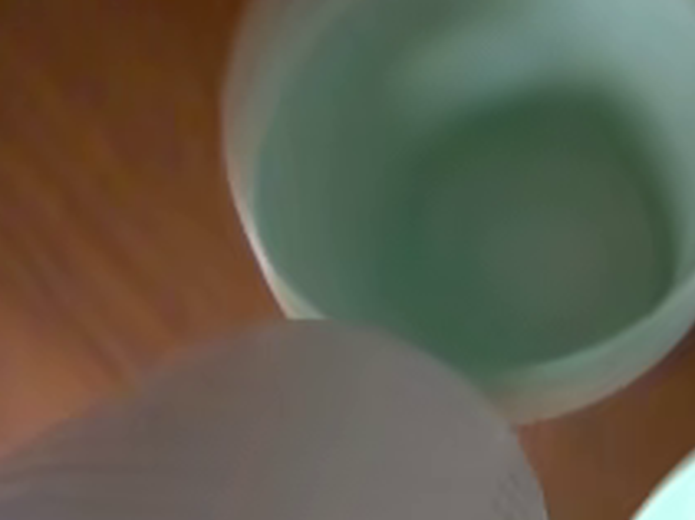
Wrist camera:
depth of the surface at column 354, row 106 - 257 millimeters
true distance the surface at column 492, row 14 to the surface at column 634, row 248 - 64 millimeters
depth to the surface at column 617, row 179 - 240 millimeters
which farther the surface at column 209, row 60 or the surface at column 683, row 271 - the surface at column 209, row 60
